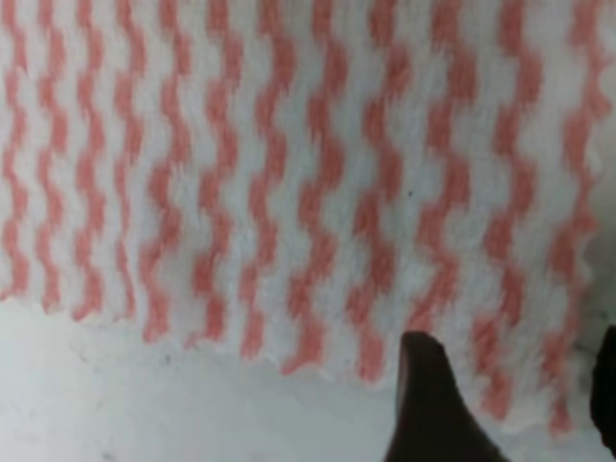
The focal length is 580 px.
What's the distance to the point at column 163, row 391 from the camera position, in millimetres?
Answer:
172 millimetres.
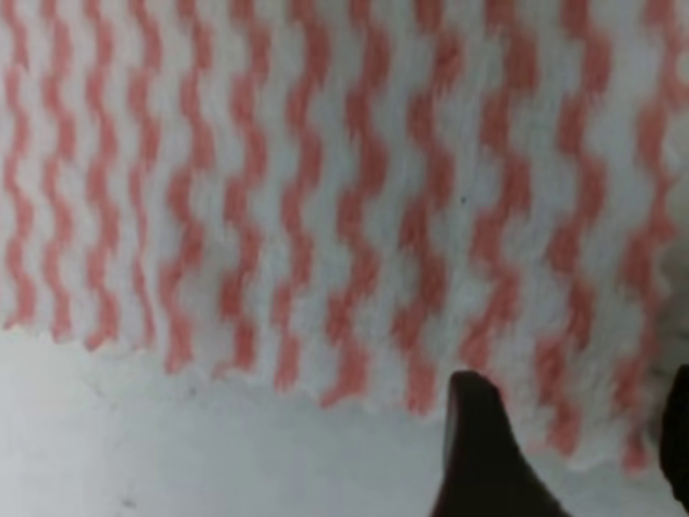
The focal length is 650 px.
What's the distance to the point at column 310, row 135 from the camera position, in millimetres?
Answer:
142 millimetres.
